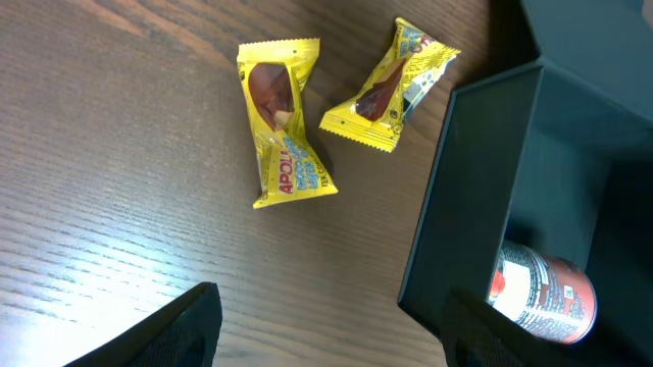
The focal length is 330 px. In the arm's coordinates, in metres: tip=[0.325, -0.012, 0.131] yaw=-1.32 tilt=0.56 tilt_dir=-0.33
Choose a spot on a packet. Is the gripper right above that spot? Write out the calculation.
Packet: at (368, 118)
Spot straight below the gripper: (260, 233)
Offset right in the picture ~ 0.065 m
Offset up in the picture ~ 0.078 m
Picture right, in the arm's axes = (cos(yaw), sin(yaw)) = (cos(-1.32), sin(-1.32)) = (0.248, -0.969)
Picture up, in the arm's axes = (-sin(yaw), cos(yaw)) = (0.969, 0.248)
Move = offset right * picture right + offset up * picture up = 0.065 * (0.248, -0.969) + 0.078 * (0.969, 0.248) = (0.092, -0.044) m
New position = tip + move = (0.325, -0.012) + (0.092, -0.044) = (0.417, -0.056) m
Distance to move = sqrt(0.092**2 + (-0.044)**2) = 0.102 m
Lined up (within 0.02 m)? 0.102 >= 0.02, so no
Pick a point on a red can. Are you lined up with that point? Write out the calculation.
Red can: at (543, 296)
Spot straight below the gripper: (260, 233)
Offset right in the picture ~ 0.174 m
Offset up in the picture ~ -0.037 m
Picture right, in the arm's axes = (cos(yaw), sin(yaw)) = (cos(-1.32), sin(-1.32)) = (0.248, -0.969)
Picture up, in the arm's axes = (-sin(yaw), cos(yaw)) = (0.969, 0.248)
Move = offset right * picture right + offset up * picture up = 0.174 * (0.248, -0.969) + (-0.037) * (0.969, 0.248) = (0.007, -0.178) m
New position = tip + move = (0.325, -0.012) + (0.007, -0.178) = (0.332, -0.190) m
Distance to move = sqrt(0.007**2 + (-0.178)**2) = 0.178 m
Lined up (within 0.02 m)? 0.178 >= 0.02, so no
